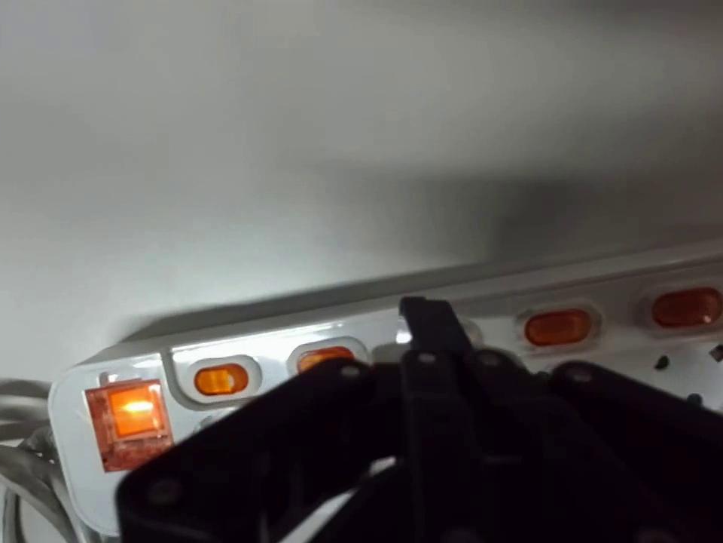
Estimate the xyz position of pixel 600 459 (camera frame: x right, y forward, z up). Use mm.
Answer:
(38, 90, -30)

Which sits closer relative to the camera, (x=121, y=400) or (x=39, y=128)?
(x=121, y=400)

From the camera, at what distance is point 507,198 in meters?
0.223

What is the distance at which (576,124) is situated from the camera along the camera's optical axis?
0.711ft

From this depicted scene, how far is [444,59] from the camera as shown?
218mm

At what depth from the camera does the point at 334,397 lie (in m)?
0.111

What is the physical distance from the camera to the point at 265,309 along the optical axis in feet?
0.779

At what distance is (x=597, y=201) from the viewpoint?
220 mm

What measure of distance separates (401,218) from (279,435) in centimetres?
14.2

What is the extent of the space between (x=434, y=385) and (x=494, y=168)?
129 mm

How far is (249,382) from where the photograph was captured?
0.208m

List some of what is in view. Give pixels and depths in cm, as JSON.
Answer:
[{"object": "larger red main switch", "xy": [135, 411], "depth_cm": 20.9}]

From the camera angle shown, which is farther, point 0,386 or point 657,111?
point 0,386

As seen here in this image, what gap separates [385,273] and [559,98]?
95 millimetres

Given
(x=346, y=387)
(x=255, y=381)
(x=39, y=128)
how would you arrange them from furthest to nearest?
1. (x=39, y=128)
2. (x=255, y=381)
3. (x=346, y=387)

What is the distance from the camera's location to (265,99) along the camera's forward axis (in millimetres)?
225

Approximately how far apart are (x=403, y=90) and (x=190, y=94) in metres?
0.088

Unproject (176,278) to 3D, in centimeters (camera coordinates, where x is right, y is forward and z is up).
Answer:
(-8.1, 23.8, -0.3)
